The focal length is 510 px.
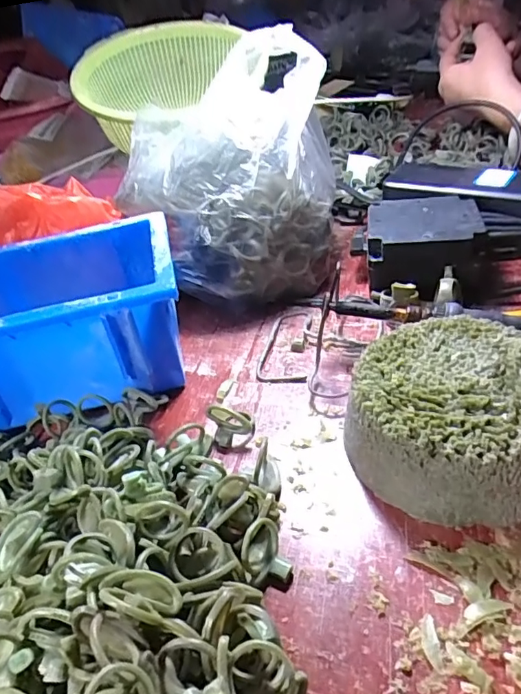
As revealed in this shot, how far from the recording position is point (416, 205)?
0.39 meters

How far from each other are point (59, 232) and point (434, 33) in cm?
85.1

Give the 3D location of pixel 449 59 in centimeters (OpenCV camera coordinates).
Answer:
(21.0, -31.9, 56.2)

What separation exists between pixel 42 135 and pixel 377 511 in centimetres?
64.2

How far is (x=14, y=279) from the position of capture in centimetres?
36.5

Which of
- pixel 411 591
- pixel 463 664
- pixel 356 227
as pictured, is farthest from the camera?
pixel 356 227

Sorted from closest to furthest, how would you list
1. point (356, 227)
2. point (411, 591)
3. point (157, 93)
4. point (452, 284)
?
1. point (411, 591)
2. point (452, 284)
3. point (356, 227)
4. point (157, 93)

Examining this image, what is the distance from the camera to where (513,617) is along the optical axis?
0.19m

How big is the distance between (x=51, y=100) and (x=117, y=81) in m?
0.23

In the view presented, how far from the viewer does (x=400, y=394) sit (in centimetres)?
23.4

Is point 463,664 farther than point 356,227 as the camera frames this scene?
No

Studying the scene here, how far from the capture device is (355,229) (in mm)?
483

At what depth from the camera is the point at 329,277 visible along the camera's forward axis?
0.41 metres

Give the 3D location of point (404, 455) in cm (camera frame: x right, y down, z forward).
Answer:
(6.2, 4.7, 22.0)

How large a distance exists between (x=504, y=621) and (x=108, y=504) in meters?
0.16

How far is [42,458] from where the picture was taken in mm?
265

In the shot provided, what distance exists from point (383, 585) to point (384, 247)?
0.22 metres

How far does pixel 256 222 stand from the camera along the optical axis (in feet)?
1.15

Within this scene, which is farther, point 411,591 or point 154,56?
point 154,56

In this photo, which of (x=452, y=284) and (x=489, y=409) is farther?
(x=452, y=284)

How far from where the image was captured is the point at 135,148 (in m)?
0.41

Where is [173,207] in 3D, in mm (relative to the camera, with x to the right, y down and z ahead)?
(-63, -101, 368)

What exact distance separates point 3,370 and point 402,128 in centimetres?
54.3
